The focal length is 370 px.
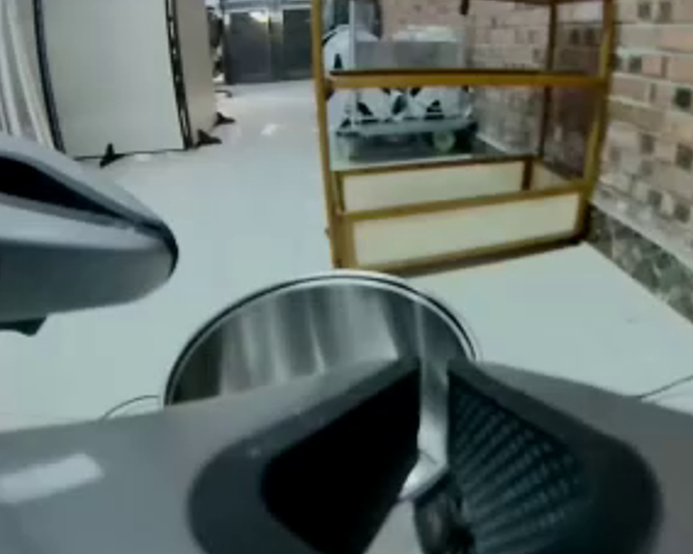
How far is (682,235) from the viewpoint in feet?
1.882

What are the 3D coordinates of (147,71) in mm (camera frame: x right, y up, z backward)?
(-1152, 1045, -1774)

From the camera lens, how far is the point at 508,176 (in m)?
1.043

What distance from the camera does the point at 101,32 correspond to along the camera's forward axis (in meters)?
1.642

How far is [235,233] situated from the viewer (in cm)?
115.4

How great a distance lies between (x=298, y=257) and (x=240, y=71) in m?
4.783

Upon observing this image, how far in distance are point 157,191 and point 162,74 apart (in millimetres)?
797

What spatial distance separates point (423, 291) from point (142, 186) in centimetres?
164.1

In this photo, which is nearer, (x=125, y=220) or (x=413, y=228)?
(x=125, y=220)

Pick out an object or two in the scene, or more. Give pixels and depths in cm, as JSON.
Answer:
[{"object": "basket", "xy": [286, 320], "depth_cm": 39.0}]

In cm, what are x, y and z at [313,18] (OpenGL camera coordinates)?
(-7.8, 44.7, -55.4)

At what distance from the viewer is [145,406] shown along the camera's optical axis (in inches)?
25.44

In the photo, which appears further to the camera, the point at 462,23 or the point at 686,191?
the point at 462,23

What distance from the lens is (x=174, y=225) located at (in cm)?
122.6

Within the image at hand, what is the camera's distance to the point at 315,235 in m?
1.097

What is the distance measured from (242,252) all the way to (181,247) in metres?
0.208

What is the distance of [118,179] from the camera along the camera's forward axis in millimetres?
1709

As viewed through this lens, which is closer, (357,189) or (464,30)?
(357,189)
